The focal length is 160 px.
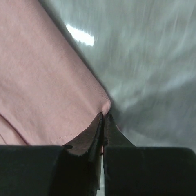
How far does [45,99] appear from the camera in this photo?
0.540 ft

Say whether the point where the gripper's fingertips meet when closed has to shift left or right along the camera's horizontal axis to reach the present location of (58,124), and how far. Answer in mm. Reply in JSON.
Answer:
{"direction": "left", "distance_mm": 48}

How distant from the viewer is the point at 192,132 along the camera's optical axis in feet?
0.423

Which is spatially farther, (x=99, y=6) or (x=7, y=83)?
(x=7, y=83)

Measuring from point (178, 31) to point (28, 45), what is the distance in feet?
0.381

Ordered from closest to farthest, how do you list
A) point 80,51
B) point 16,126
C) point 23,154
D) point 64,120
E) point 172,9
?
point 23,154
point 172,9
point 80,51
point 64,120
point 16,126

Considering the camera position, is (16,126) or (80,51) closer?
(80,51)

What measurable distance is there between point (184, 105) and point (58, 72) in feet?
0.346

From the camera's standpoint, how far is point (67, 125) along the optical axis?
172mm

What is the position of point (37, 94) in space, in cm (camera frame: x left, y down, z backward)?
(6.0, -0.3, -16.6)

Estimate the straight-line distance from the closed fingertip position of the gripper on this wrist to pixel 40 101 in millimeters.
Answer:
70

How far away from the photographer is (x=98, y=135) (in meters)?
0.094

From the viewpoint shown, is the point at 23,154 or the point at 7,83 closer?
the point at 23,154

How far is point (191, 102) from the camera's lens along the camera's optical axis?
0.115 m

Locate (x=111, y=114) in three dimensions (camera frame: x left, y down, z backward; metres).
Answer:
(-0.012, 0.015, -0.147)

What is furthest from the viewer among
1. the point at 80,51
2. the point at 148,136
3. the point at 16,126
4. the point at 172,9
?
the point at 16,126

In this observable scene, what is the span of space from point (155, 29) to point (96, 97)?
0.069 meters

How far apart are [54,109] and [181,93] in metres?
0.119

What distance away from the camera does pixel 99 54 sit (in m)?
0.122

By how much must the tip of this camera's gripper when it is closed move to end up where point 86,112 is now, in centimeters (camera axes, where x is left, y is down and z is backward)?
(1.6, -0.4, -0.2)

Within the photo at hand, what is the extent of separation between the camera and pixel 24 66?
0.153 m

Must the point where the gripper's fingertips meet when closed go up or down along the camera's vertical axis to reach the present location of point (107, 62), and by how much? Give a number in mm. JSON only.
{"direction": "up", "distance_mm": 45}

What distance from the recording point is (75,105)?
153 mm

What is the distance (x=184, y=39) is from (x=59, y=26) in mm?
88

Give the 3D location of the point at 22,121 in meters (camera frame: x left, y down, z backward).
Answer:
(0.091, 0.028, -0.200)

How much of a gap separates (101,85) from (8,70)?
9.7 centimetres

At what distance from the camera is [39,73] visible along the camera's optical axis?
150mm
